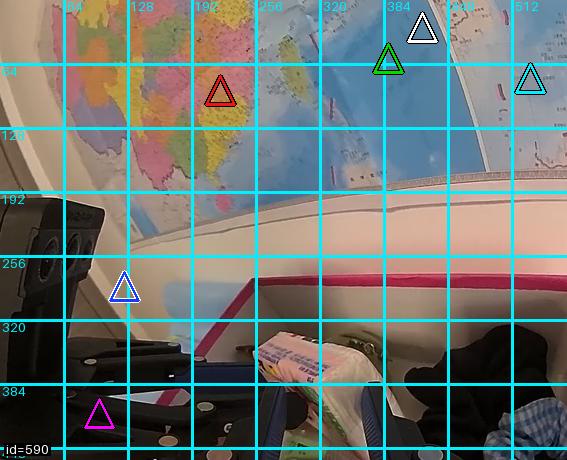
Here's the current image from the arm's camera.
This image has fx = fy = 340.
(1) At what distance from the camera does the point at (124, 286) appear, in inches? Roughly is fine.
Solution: 44 inches
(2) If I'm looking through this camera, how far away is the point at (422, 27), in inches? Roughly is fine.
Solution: 6 inches
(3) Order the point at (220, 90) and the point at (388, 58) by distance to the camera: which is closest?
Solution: the point at (388, 58)
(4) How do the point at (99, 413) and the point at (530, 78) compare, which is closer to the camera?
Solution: the point at (99, 413)
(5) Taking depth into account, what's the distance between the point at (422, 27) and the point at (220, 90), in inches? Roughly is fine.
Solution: 7 inches
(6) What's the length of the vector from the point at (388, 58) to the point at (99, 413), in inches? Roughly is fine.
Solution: 9 inches
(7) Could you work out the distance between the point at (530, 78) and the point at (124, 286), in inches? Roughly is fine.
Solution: 49 inches
